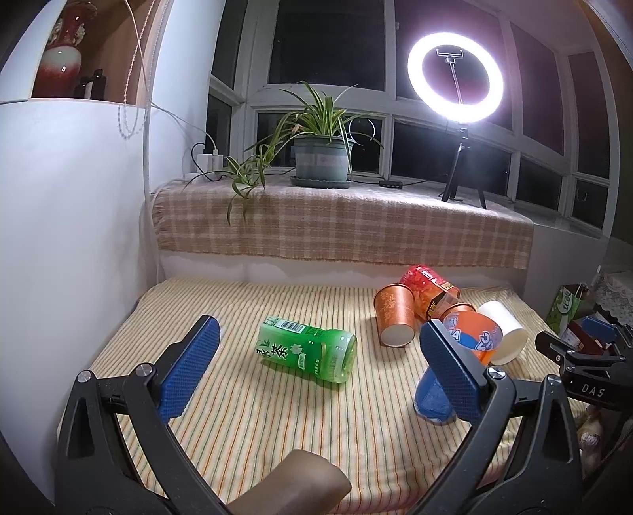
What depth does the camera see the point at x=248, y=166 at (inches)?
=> 16.3 inches.
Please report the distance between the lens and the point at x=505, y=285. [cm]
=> 52.0 centimetres.
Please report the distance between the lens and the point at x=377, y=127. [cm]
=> 111.3 centimetres.
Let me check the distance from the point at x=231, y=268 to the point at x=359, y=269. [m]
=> 0.274 metres.
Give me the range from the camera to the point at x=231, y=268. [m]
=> 0.505 metres.
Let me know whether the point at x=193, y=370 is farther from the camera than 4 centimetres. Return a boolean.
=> True
